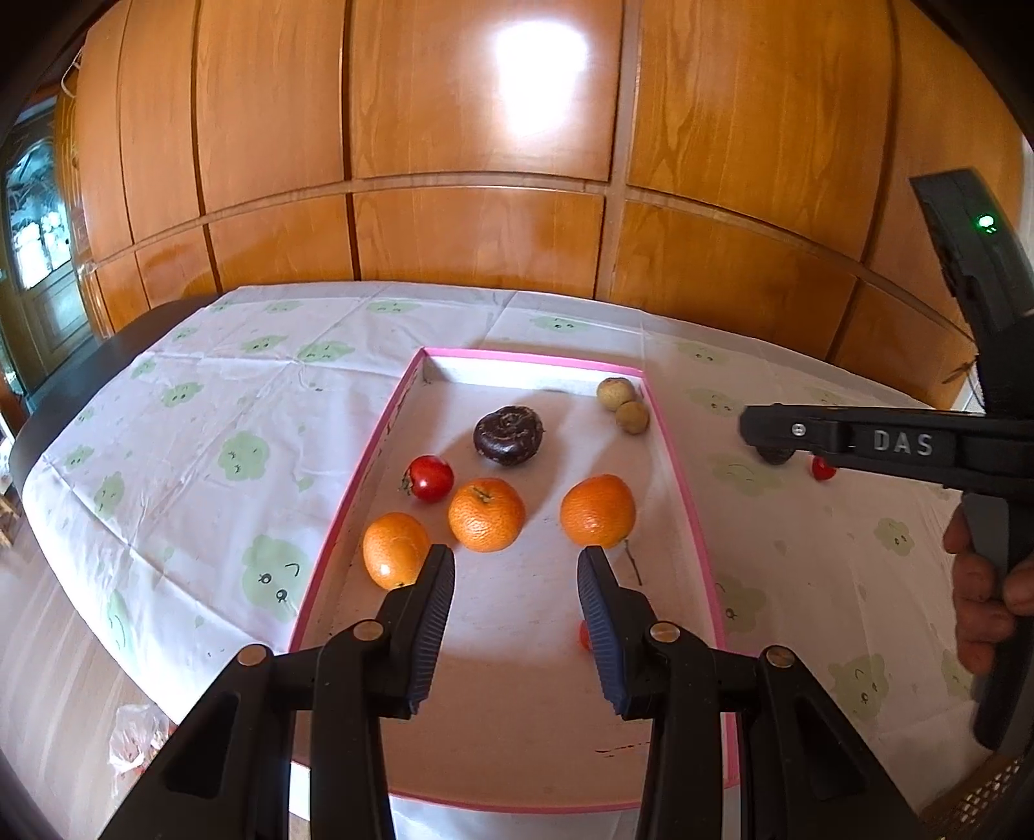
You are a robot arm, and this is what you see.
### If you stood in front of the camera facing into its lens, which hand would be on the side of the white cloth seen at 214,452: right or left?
right

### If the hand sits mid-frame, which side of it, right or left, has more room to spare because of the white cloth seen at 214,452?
right

